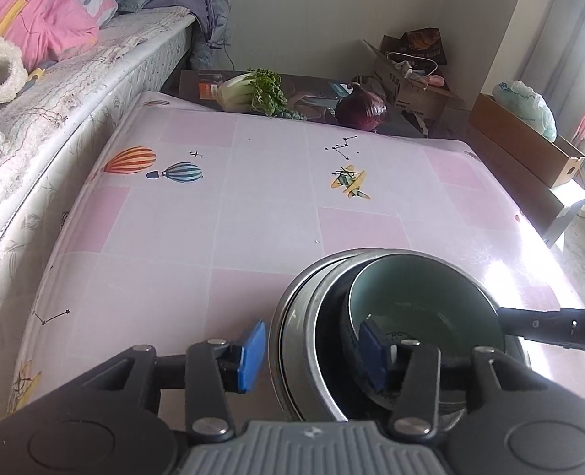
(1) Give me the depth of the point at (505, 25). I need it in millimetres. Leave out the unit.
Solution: 1100
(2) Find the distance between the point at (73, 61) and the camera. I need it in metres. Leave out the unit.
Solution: 0.519
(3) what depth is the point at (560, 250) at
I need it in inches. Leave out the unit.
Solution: 53.5
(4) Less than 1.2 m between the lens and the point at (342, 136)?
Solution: yes
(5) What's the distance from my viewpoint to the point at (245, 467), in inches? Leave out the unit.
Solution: 1.9
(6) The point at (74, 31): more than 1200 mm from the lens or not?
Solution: no
